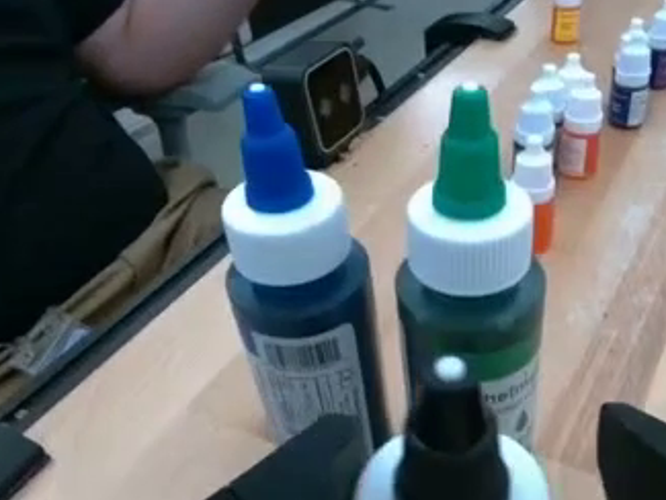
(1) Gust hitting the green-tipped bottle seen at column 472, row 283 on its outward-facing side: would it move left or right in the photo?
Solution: Left.
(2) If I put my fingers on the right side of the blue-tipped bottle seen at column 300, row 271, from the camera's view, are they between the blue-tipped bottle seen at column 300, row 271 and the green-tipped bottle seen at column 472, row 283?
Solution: Yes.
